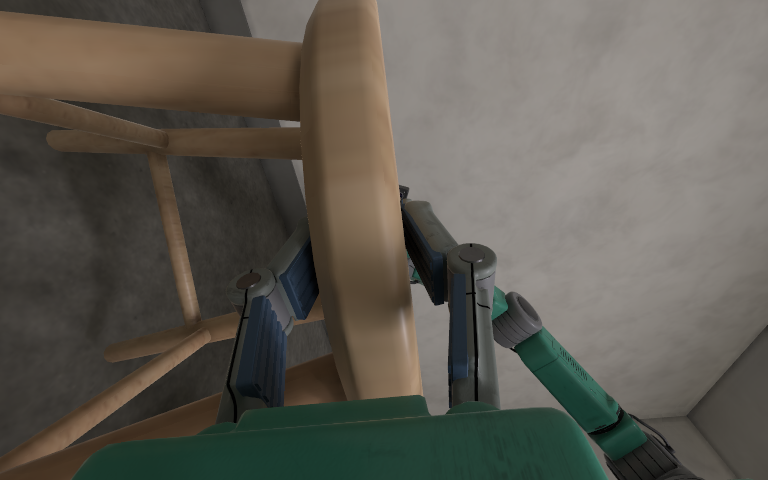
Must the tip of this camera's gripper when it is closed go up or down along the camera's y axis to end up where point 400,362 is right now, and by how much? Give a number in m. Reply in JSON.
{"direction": "down", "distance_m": 0.042}

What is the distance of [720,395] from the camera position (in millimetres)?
2074

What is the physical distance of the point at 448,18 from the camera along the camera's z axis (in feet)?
2.993

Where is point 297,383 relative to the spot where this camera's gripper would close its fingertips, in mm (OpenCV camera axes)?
(-38, 75, 28)

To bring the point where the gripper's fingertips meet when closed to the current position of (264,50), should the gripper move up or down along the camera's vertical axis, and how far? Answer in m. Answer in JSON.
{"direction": "up", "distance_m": 0.084}

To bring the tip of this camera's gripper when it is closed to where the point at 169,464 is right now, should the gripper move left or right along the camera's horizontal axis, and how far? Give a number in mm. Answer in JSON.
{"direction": "left", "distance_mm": 22}

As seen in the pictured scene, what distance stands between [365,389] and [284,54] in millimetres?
144

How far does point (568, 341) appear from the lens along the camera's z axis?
1.814 meters

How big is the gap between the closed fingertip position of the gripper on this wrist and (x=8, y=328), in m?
0.551

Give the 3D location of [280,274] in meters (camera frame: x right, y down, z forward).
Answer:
(-0.034, 0.011, 0.097)

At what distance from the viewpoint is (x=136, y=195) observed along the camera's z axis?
0.588 metres

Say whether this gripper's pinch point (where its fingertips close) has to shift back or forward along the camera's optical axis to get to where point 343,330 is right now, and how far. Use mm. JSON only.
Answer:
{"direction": "back", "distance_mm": 29}

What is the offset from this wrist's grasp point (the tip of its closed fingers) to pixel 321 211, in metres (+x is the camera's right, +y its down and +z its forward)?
(-0.013, -0.010, -0.034)

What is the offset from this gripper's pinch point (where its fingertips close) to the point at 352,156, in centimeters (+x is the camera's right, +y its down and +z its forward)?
(-0.3, -2.7, -3.5)

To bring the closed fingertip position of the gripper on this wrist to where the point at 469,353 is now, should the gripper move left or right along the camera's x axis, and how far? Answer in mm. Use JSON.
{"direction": "right", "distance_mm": 26}

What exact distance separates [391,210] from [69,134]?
0.513 m

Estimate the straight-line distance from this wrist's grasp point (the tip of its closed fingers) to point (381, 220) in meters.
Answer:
0.037

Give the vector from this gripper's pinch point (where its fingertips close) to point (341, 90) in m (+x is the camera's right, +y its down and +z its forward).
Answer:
(-0.007, -0.049, -0.031)

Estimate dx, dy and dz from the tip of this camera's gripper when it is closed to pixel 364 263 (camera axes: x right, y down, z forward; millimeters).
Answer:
(1, 7, -35)

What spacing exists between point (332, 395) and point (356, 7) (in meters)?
0.174
